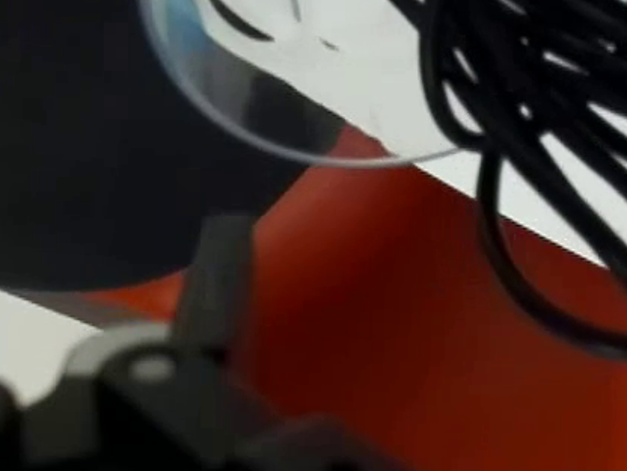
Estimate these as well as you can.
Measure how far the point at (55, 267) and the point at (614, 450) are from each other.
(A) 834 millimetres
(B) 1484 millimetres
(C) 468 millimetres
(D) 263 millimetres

C

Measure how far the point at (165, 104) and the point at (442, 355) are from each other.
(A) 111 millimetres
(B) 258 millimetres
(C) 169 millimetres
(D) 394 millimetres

B

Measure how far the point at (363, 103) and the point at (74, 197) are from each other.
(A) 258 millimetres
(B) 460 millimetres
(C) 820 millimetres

B

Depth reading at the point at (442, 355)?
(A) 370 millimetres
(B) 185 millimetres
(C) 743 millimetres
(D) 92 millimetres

C

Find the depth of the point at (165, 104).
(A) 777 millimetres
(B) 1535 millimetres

A

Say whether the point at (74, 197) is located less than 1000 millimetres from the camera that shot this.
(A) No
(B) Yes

B

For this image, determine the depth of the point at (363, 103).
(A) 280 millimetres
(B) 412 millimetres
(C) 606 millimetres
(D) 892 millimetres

B

